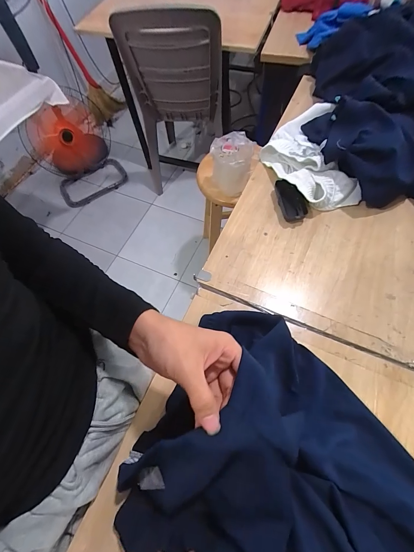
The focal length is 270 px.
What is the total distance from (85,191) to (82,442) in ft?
6.381

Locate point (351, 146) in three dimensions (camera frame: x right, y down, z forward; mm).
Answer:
(290, -260, 537)

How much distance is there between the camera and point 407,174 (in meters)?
0.513

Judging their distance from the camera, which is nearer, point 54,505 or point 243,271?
point 54,505

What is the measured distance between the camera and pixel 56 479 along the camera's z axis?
1.074 feet

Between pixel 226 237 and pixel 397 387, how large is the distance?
407 mm

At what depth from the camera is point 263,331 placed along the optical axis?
1.508 feet

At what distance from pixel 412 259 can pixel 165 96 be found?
4.399ft

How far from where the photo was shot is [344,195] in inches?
22.82

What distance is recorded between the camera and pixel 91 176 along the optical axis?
1.958 m

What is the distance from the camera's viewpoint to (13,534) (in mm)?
329

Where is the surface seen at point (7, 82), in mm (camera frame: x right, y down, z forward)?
(-736, -716, 989)

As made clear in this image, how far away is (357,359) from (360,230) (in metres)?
0.272

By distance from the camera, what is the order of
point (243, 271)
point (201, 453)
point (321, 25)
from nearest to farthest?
point (201, 453) → point (243, 271) → point (321, 25)

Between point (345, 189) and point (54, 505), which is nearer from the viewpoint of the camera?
point (54, 505)

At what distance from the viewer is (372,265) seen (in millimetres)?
528

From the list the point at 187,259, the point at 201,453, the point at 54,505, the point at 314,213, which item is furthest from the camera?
the point at 187,259

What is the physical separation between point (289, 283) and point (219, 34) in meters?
1.077

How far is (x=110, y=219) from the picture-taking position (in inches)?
74.64

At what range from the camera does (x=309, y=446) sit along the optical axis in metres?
0.364

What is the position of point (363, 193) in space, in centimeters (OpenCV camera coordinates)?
(33.3, -17.5, 56.9)

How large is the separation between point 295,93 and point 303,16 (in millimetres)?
753

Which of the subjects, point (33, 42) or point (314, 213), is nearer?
point (314, 213)
